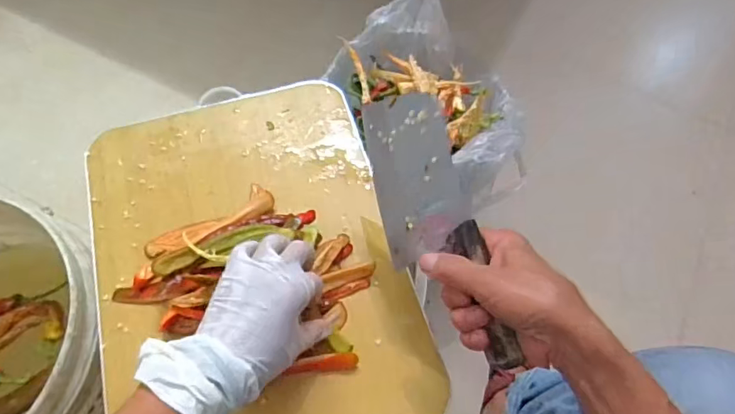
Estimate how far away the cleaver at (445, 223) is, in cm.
40.4
